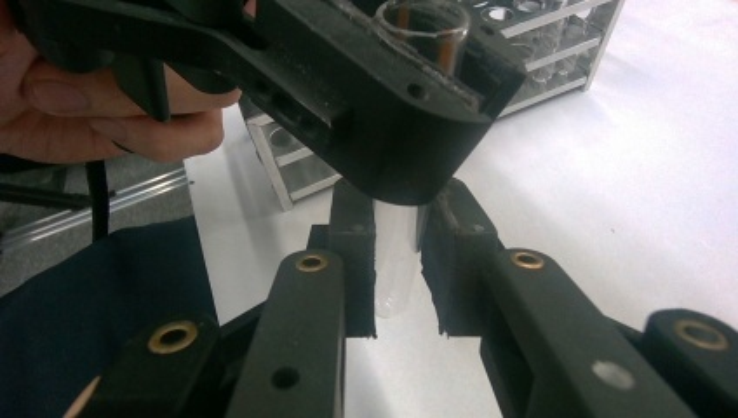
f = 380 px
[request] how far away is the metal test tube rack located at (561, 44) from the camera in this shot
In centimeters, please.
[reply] 24.9 centimeters
